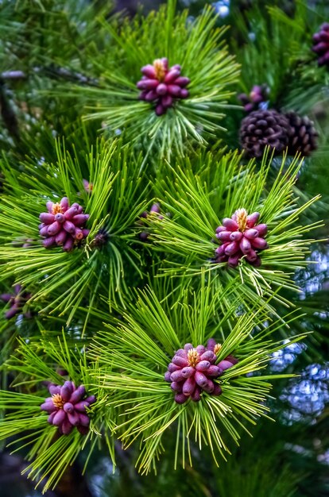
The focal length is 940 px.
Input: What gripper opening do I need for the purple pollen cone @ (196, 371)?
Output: ~4.9 cm.
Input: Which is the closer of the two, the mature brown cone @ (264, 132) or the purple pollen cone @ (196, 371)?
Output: The purple pollen cone.
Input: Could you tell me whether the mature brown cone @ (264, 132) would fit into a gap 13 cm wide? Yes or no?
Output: Yes.
